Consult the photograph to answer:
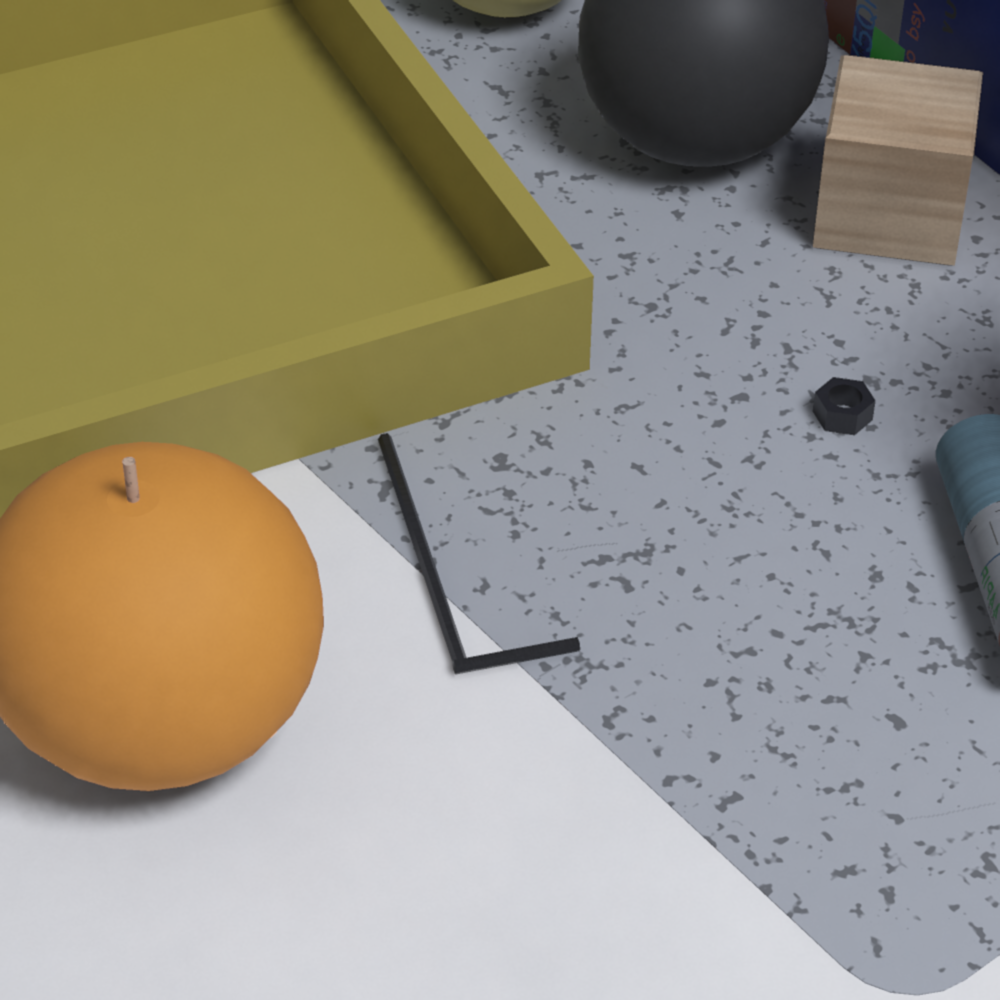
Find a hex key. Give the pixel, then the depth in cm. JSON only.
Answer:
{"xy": [439, 593], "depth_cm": 58.9}

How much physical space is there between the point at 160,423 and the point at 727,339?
0.492 ft

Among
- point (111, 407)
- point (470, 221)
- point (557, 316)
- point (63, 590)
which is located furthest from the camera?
point (470, 221)

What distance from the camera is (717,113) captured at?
670mm

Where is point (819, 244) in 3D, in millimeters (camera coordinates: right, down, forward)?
(84, -67, 682)

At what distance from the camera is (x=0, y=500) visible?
1.942ft

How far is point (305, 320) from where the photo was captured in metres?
0.66

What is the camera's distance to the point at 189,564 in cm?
51.1

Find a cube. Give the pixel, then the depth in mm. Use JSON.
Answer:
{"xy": [897, 160], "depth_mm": 659}

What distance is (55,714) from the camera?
51.4 centimetres

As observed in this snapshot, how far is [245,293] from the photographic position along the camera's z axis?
0.66 meters

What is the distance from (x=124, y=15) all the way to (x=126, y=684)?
29.0cm

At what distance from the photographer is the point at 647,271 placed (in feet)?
2.22

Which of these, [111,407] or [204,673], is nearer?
[204,673]

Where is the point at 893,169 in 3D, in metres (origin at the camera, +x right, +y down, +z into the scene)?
(0.100, -0.084, 0.661)

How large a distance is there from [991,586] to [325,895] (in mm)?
163

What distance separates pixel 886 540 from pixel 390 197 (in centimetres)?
17.3

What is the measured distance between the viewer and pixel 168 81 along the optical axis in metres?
0.73
